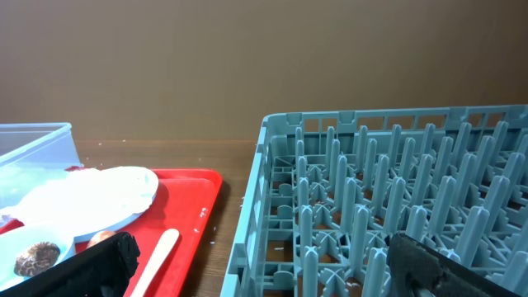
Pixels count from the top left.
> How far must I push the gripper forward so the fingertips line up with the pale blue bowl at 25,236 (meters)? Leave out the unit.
0.175
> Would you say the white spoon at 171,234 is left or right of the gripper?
left
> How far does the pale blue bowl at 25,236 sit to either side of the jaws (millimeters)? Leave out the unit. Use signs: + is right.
-289
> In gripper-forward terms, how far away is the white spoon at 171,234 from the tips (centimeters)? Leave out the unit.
20.1
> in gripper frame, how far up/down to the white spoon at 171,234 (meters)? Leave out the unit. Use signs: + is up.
-0.180
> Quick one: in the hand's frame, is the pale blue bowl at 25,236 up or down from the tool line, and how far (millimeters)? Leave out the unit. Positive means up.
-161
